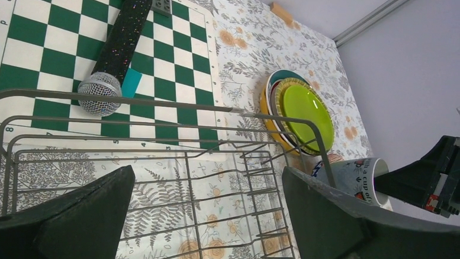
Estimate the straight-line distance from the gripper tips to the dish rack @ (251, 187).
A) 17 cm
B) 30 cm
=> B) 30 cm
I need to center on the cup. Shift left or right?
A) left
B) right
=> B) right
Advance the TCP 20 cm along its approach direction: would it remain short of the cup?
A) Yes
B) No
=> B) No
